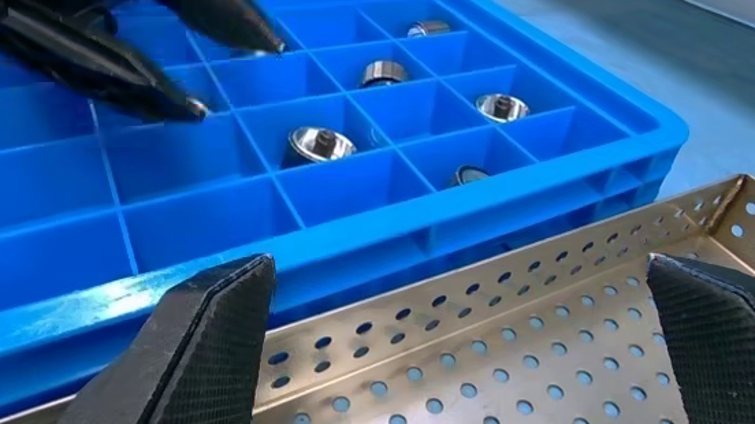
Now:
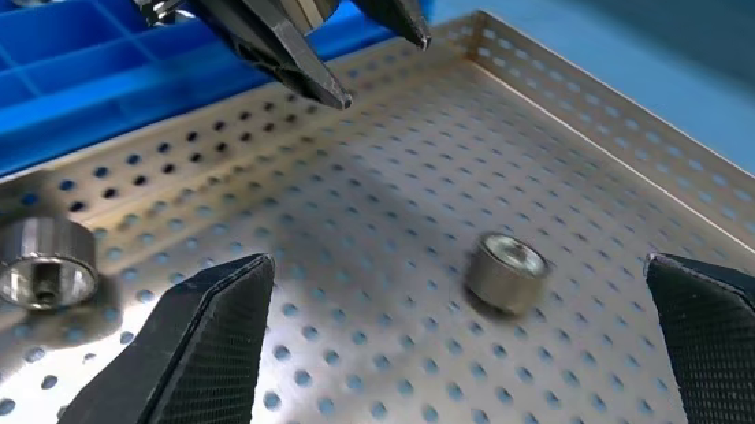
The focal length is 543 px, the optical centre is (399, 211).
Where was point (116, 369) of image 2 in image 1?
on the gripper
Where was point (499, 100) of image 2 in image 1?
out of view
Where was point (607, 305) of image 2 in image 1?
out of view
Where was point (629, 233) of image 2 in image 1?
out of view
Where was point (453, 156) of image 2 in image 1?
hidden
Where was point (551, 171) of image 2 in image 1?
out of view
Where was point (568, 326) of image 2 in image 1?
out of view
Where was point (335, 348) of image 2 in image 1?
out of view
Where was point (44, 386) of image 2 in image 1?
out of view
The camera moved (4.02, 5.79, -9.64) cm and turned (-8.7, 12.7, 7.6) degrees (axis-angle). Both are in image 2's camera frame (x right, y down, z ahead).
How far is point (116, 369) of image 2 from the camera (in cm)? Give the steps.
Match in image 1: it moves with the camera, so can't triangulate
Depth by eye ≈ 6.3 cm
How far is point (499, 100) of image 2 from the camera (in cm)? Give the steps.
Match in image 1: out of view, so can't triangulate
Depth by eye ≈ 38.6 cm
